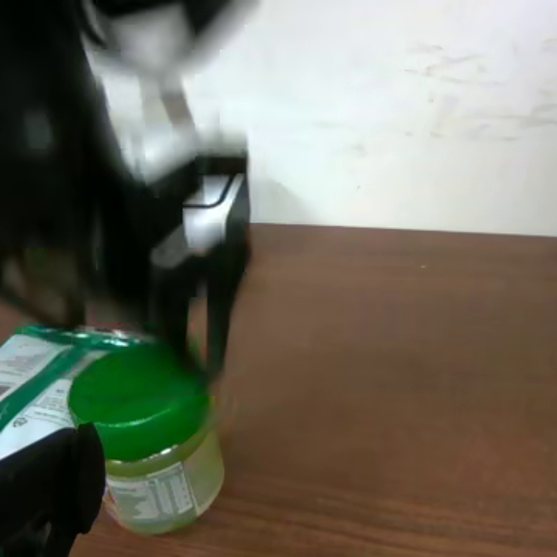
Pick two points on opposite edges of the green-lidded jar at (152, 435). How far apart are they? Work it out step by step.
Physical size: about 9.8 cm
Opposite edges: (119, 350), (187, 524)
Size in pixels = sqrt((187 - 119)^2 + (524 - 350)^2) = 187 px
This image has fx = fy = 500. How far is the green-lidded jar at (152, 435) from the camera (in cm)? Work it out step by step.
Depth = focal length * physical size / size in pixels = 500 * 9.8 / 187 = 26.2 cm
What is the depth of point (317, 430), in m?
0.334
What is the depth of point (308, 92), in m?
0.561
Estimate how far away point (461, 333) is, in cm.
42.6
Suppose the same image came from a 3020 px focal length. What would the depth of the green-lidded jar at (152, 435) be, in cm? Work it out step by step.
Depth = focal length * physical size / size in pixels = 3020 * 9.8 / 187 = 158.3 cm
